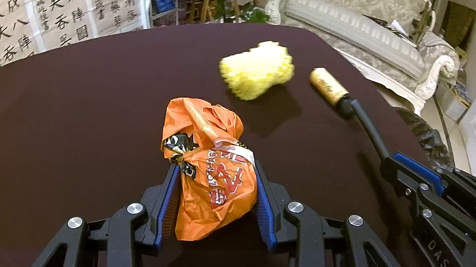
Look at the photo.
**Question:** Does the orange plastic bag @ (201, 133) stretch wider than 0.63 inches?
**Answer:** yes

